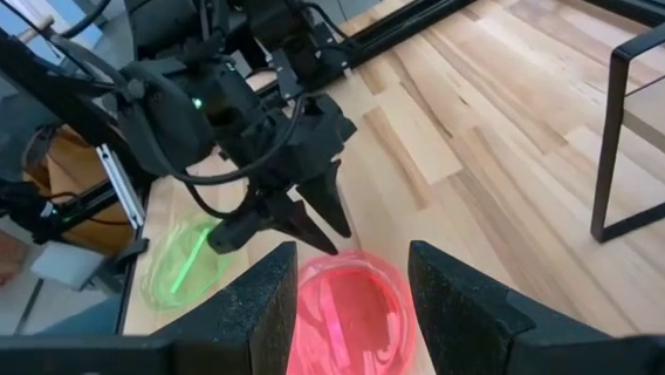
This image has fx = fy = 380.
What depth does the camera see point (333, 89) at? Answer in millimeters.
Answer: 630
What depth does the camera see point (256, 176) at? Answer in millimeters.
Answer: 325
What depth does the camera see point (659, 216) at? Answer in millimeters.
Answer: 302
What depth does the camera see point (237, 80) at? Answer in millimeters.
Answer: 316
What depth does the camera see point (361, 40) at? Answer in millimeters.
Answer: 662
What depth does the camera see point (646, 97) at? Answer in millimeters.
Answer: 204
